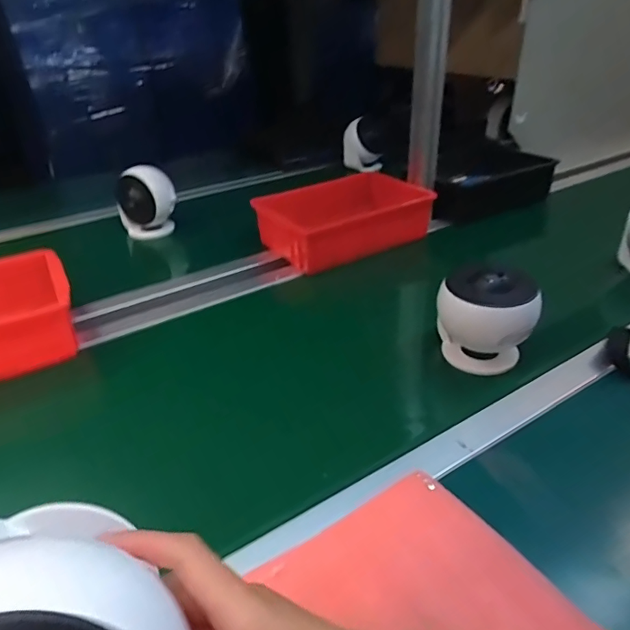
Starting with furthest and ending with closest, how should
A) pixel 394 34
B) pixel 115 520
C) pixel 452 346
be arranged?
pixel 394 34, pixel 452 346, pixel 115 520

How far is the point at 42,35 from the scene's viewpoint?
6.990 ft

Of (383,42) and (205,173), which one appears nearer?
(383,42)

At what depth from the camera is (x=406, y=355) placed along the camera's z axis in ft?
3.896

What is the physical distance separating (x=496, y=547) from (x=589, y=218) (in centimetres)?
75.9

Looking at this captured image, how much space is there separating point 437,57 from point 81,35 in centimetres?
198.2

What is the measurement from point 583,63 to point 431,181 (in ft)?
1.044

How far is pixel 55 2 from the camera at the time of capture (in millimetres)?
2107

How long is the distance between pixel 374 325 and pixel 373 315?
0.084 ft

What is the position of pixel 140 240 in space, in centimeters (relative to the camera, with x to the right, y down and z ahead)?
(-36.9, -15.7, 105.4)

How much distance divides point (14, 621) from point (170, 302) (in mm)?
757

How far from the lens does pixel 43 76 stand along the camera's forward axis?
2.199 m

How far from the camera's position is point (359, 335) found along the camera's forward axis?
4.001ft

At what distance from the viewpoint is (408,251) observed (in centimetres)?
107.4

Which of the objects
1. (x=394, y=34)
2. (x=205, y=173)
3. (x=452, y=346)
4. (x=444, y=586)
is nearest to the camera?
(x=444, y=586)

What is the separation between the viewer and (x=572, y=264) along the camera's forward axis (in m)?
1.074

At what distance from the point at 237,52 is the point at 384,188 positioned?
6.535 feet

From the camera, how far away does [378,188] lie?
1035 mm

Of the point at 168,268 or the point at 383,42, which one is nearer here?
the point at 168,268

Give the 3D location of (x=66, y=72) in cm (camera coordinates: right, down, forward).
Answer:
(-111.8, -109.4, 225.1)

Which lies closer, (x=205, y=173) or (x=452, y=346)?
(x=452, y=346)

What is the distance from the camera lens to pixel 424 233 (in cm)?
101.5

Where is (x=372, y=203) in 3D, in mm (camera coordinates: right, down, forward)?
(123, -237, 1066)
